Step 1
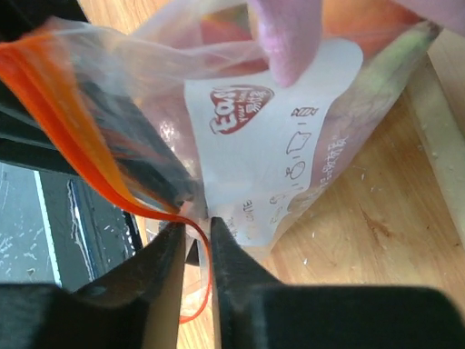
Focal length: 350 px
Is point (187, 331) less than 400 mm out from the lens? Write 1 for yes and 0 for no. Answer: 1
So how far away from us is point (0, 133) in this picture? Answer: 111 mm
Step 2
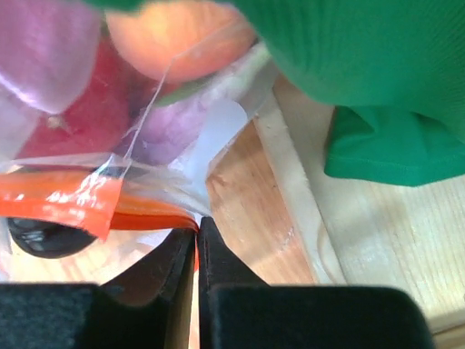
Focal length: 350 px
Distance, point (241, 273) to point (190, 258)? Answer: 17 mm
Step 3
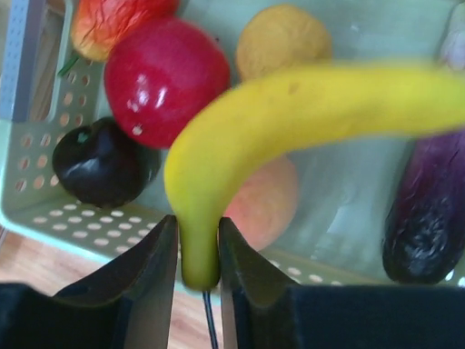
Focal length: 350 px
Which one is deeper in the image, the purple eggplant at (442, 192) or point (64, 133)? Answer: point (64, 133)
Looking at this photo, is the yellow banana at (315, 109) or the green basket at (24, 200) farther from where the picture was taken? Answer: the green basket
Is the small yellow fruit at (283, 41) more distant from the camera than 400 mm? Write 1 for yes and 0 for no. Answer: 0
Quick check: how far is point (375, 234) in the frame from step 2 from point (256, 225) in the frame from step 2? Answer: 86 mm
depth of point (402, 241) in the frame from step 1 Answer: 237 mm
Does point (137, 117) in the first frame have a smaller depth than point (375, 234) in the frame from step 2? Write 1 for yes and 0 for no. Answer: 1
